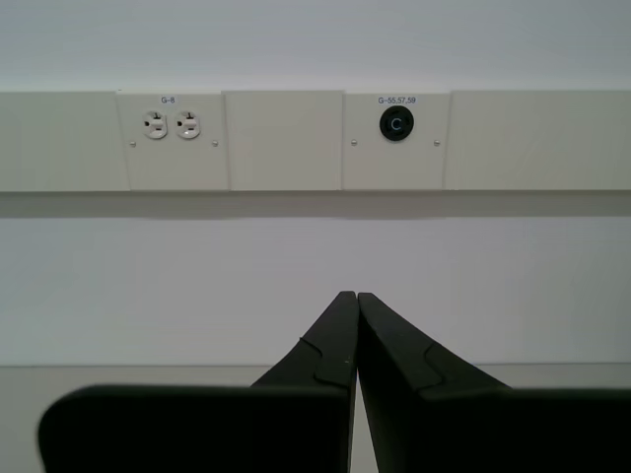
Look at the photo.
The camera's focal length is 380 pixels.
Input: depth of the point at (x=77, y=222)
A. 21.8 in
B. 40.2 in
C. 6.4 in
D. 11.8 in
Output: A. 21.8 in
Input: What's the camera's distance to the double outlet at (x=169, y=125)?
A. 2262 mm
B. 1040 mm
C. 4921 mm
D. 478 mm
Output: D. 478 mm
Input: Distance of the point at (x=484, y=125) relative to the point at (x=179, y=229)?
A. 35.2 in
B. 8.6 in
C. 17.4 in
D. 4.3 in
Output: C. 17.4 in
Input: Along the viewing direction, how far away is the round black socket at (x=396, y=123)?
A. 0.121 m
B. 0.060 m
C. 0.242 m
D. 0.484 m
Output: D. 0.484 m
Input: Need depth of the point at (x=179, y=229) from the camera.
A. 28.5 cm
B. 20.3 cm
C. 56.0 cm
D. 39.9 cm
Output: C. 56.0 cm
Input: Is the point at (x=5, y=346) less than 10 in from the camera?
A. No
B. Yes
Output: A. No
